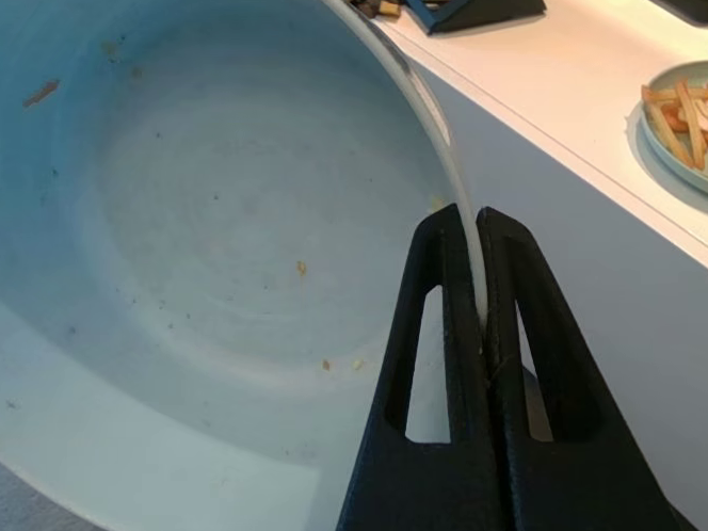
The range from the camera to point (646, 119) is 58.1 cm.
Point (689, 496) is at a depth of 65.0 cm.
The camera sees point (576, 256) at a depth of 61.8 cm.
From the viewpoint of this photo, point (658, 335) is 57.5 cm away.
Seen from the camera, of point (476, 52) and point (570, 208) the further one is point (476, 52).
